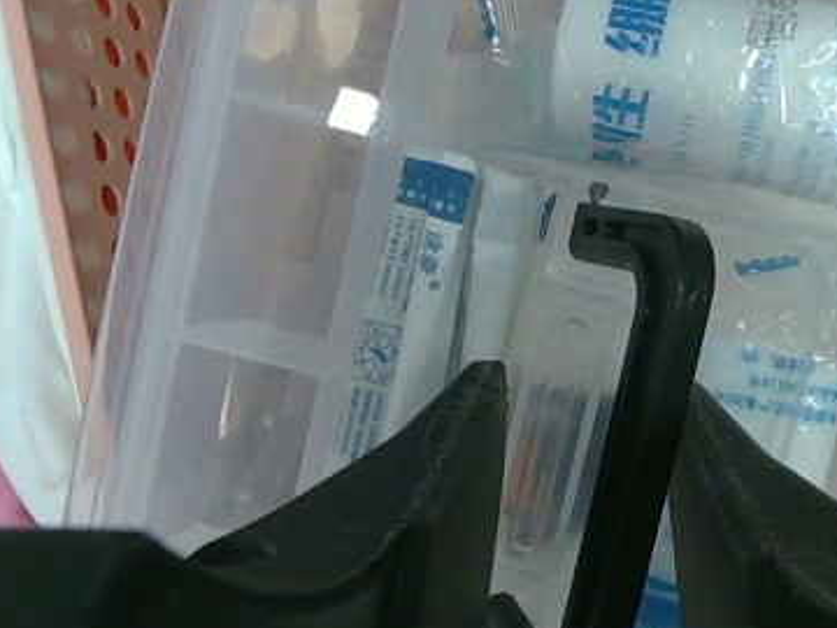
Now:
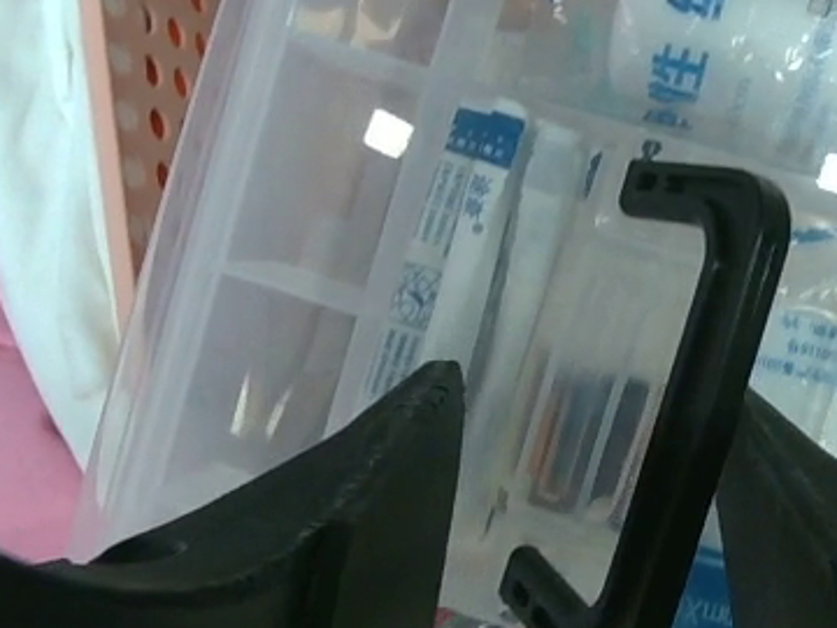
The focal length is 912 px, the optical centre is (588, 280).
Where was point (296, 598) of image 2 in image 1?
on the gripper
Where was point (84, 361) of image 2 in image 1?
[51, 445]
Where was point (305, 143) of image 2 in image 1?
[252, 212]
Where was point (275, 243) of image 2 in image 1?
[229, 316]
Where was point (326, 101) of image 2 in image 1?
[270, 168]
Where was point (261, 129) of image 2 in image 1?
[206, 202]
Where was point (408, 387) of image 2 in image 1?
on the gripper
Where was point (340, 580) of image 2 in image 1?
on the gripper
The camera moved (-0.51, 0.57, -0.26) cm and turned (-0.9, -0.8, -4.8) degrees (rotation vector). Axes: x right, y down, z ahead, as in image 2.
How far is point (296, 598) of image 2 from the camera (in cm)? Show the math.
Match in image 1: it moves with the camera, so can't triangulate
Depth ≈ 6.8 cm
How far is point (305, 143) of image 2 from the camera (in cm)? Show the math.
Match in image 1: (252, 212)
Lens distortion: small
Without the rotation = (252, 212) rotated by (0.9, 0.8, 4.8) degrees = (273, 171)
Parallax in x = 273 − 305 = -32 px
Pixels from centre = 273 − 588 = -315 px
Depth = (focal length × move right − pixels from centre × move ahead) ÷ parallax = (912 × (-0.51) − (-315) × (-0.26)) ÷ (-32) = (-465.12 − 81.9) ÷ (-32) = -547.02 ÷ (-32) = 17.1 cm
